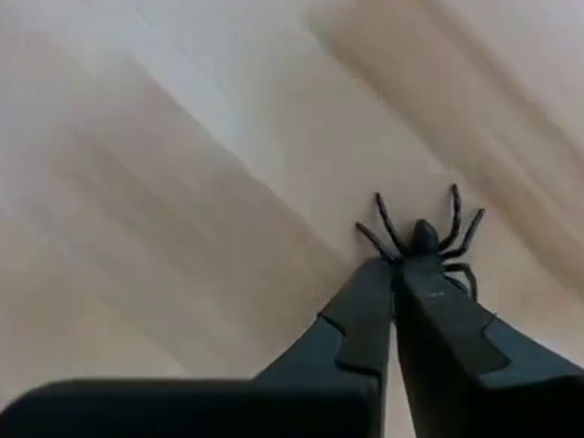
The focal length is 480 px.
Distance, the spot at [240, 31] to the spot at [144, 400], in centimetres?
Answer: ~8.3cm
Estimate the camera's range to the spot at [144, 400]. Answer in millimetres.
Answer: The spot at [144, 400] sits about 36mm away.
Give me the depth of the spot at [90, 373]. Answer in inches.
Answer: 4.6in, roughly.
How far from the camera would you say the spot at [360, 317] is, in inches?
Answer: Somewhere near 2.9in.
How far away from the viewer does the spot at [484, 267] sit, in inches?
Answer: The camera is 4.2in from the spot at [484, 267].
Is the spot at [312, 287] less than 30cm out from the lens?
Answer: yes
